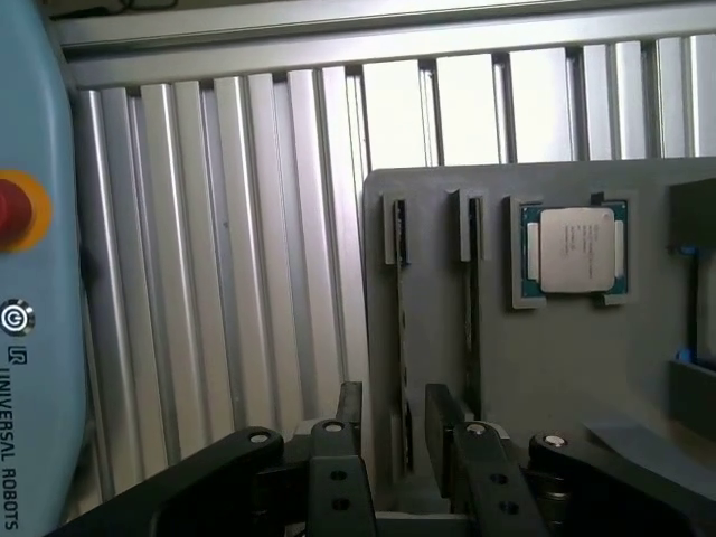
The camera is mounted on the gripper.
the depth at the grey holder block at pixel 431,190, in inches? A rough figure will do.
Around 9in.
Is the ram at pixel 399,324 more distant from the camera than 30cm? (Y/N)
N
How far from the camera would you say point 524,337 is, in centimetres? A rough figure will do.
Roughly 24cm.
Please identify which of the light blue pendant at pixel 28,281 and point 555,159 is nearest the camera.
Going with the light blue pendant at pixel 28,281.
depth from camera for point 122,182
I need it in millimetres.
242mm or so.
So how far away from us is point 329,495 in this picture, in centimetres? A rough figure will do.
Looks like 8cm.
